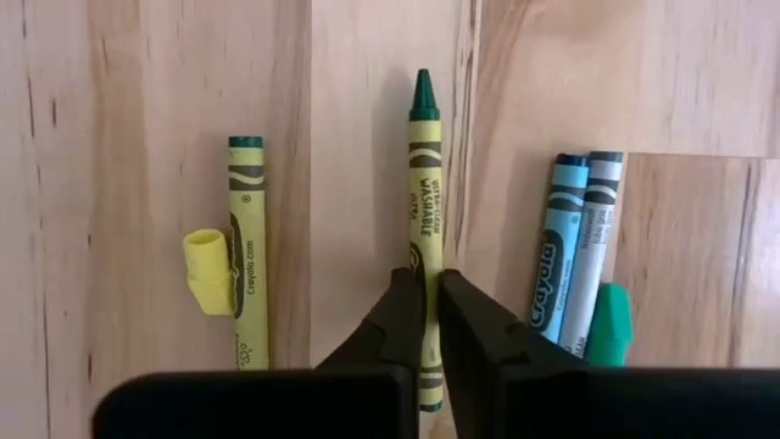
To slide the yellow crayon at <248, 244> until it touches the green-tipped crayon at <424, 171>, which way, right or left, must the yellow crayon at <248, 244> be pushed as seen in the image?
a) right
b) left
a
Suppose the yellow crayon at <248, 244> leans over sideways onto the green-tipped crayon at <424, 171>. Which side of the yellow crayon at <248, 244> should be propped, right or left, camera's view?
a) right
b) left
a
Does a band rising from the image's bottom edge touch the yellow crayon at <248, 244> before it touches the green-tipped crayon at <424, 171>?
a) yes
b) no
a
